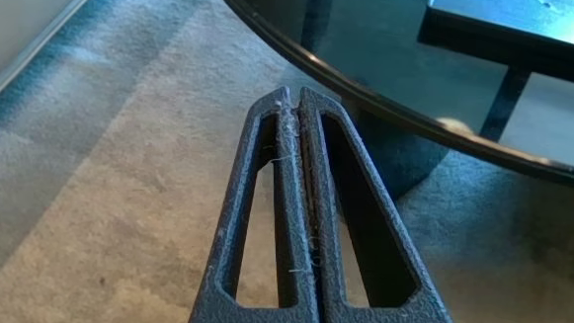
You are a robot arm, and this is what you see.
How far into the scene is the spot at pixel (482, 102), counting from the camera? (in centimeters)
57.1 centimeters.

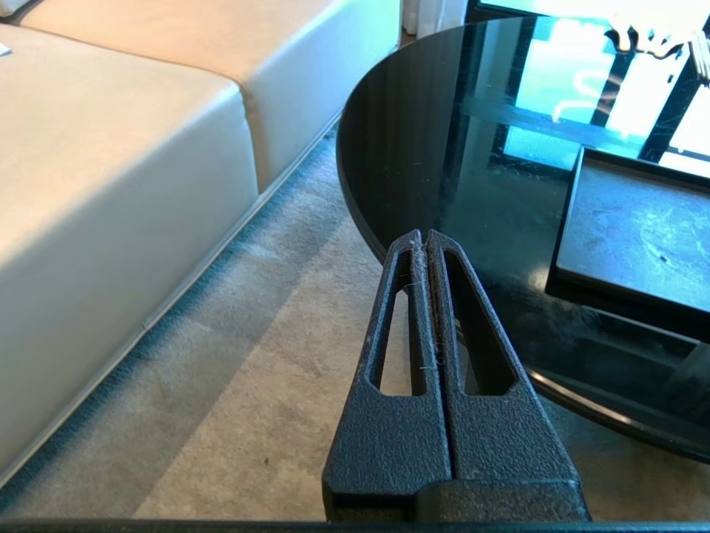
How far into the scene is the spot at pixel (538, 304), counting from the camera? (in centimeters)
48.2 centimeters.

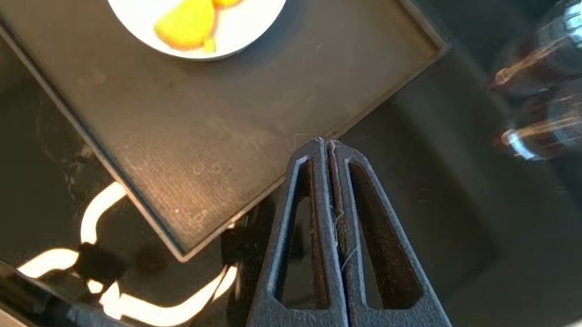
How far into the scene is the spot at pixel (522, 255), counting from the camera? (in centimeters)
37.7 centimeters.

